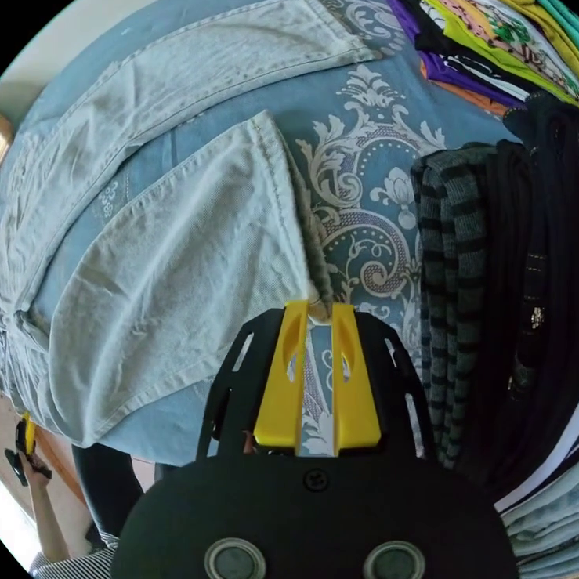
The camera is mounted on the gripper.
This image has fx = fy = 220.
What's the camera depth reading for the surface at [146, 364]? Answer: 20.9 centimetres
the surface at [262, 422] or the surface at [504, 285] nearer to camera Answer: the surface at [262, 422]
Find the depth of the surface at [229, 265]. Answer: 19.3 centimetres
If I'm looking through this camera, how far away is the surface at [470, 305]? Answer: 11.7 centimetres
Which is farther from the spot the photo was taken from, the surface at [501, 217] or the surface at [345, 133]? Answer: the surface at [345, 133]
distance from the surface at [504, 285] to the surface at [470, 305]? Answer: 2.8 centimetres
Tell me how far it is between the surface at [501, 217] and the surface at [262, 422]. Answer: 17.3 centimetres
